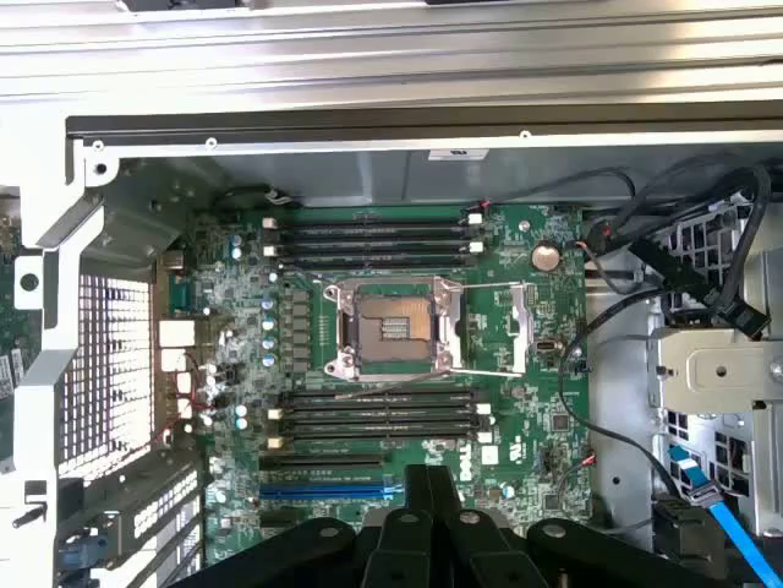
Q: is the CPU socket narrow enough for a gripper opening of 1 inch? Write 1 for yes and 0 for no.
A: 0
Q: Work out the camera-relative left/right, up/down and forward/back move that takes the perforated grille at <107, 395> to the spot where the CPU socket at <398, 333> is. Round it.
A: 7 inches right, 1 inch up, 3 inches forward
